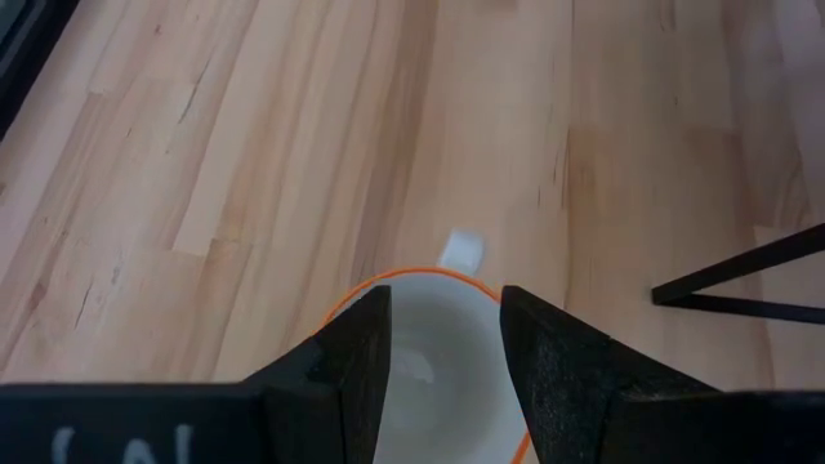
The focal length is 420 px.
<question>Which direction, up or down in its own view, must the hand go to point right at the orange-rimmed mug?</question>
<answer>down</answer>
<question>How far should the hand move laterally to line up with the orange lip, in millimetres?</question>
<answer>left: 15</answer>
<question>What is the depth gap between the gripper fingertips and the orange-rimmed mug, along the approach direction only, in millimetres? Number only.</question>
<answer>29</answer>
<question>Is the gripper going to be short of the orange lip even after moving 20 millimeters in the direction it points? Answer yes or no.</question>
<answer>Yes</answer>
